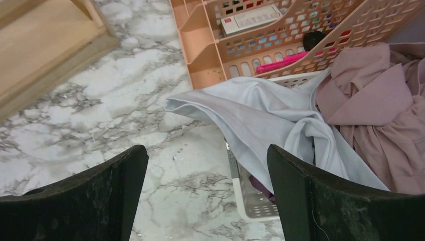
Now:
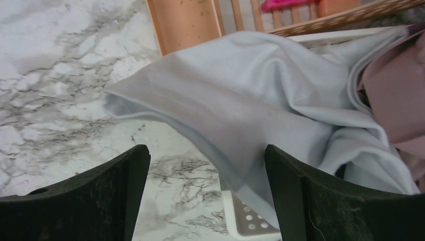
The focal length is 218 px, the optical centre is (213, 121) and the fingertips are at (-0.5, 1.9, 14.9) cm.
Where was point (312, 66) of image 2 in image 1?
[283, 93]
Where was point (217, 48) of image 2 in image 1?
[224, 85]
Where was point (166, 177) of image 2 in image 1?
[195, 189]
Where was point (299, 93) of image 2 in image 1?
[273, 104]
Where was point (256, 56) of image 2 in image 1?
[247, 88]
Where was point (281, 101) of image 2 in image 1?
[263, 109]
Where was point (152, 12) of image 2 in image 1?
[191, 79]
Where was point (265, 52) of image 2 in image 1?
[251, 85]
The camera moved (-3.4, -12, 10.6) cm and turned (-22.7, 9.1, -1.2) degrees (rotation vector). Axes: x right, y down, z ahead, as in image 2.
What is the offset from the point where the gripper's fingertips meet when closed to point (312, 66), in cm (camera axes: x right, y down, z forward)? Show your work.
Match in image 1: (283, 93)
Lens distortion: small
Without the rotation = (283, 93) rotated by (22.7, -9.1, 1.2) degrees = (255, 0)
Parallax in y = 0 - 66 = -66 px
Pixels from centre = 0 - 121 = -121 px
Depth = (focal length · move down - pixels from centre · move ahead) / parallax = (218 · (-12) - (-121) · 10.6) / (-66) = (-2616 - (-1282.6)) / (-66) = -1333.4 / (-66) = 20.2 cm
Right of the camera = (x - centre x) · depth / focal length = (312 - 213) · 20.2 / 218 = 9.2 cm
Down from the camera = (y - centre y) · depth / focal length = (66 - 121) · 20.2 / 218 = -5.1 cm
Offset = (right, down, depth) - fingertips = (9.2, -5.1, 20.2) - (-0.5, 1.9, 14.9) = (9.7, -7.0, 5.3) cm
If I closed now, would that point be between the fingertips? no
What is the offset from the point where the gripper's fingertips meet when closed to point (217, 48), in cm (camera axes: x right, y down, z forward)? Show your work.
Match in image 1: (224, 85)
Lens distortion: small
Without the rotation = (224, 85) rotated by (22.7, -9.1, 1.2) degrees = (190, -16)
Parallax in y = -16 - 48 = -64 px
Pixels from centre = -16 - 121 = -137 px
Depth = (focal length · move down - pixels from centre · move ahead) / parallax = (218 · (-12) - (-137) · 10.6) / (-64) = (-2616 - (-1452.2)) / (-64) = -1163.8 / (-64) = 18.2 cm
Right of the camera = (x - centre x) · depth / focal length = (217 - 213) · 18.2 / 218 = 0.3 cm
Down from the camera = (y - centre y) · depth / focal length = (48 - 121) · 18.2 / 218 = -6.1 cm
Offset = (right, down, depth) - fingertips = (0.3, -6.1, 18.2) - (-0.5, 1.9, 14.9) = (0.8, -8.0, 3.3) cm
If I closed now, would that point be between the fingertips? no
